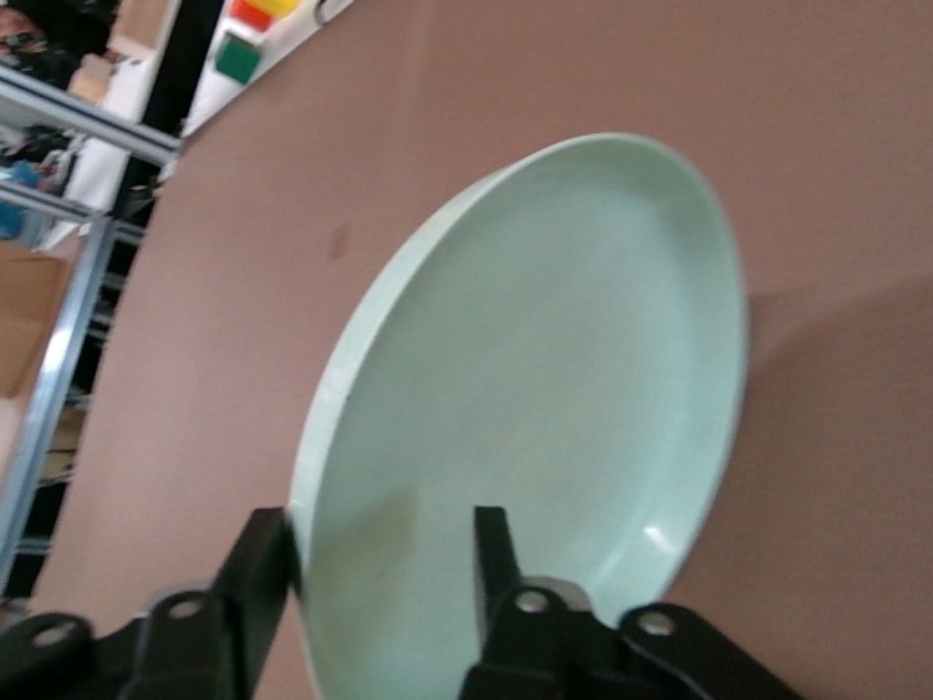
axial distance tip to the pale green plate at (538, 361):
44 millimeters.
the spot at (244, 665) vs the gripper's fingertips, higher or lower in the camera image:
Lower.
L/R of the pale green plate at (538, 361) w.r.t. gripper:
Right.
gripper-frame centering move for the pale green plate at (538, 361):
Right: 43 millimeters, up: 34 millimeters.
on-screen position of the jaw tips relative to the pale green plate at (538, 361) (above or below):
Below.
